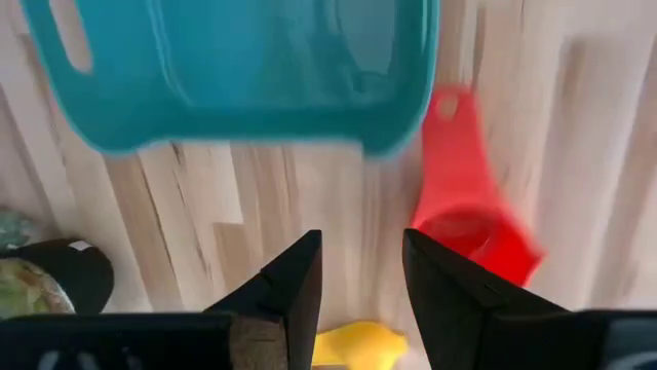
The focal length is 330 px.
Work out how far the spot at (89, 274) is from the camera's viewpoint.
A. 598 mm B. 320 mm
B. 320 mm

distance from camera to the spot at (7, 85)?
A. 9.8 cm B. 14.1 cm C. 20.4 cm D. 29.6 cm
D. 29.6 cm

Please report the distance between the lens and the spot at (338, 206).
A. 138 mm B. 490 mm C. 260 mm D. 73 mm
C. 260 mm

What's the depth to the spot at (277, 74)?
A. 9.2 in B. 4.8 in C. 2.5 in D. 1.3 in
A. 9.2 in

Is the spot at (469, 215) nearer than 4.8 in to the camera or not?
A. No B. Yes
A. No

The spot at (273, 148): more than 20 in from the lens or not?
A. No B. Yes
A. No

